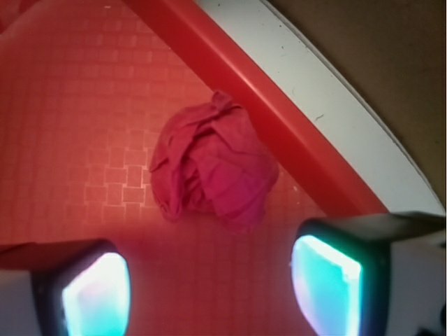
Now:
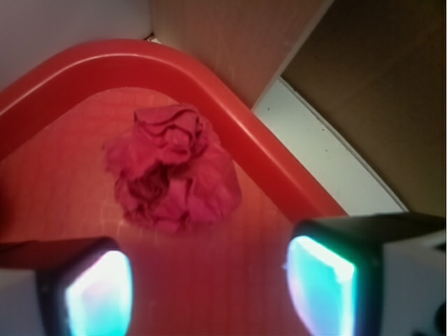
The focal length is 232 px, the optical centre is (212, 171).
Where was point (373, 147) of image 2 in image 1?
[334, 41]
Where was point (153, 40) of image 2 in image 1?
out of view
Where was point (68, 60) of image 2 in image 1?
out of view
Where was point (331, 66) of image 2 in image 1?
out of view
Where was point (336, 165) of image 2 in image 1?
[295, 64]
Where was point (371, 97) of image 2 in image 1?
out of view
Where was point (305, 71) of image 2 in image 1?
out of view
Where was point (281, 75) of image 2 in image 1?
out of view
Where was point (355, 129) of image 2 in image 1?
[314, 22]
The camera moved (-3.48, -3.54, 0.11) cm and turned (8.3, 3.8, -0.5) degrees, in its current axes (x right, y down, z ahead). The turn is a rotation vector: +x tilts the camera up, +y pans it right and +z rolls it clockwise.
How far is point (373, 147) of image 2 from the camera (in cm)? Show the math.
Same point in image 1: (334, 41)
Lens distortion: too large to triangulate
Estimated depth ≈ 12.4 cm
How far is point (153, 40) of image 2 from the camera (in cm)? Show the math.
Same point in image 1: out of view, so can't triangulate
Estimated depth ≈ 13.4 cm
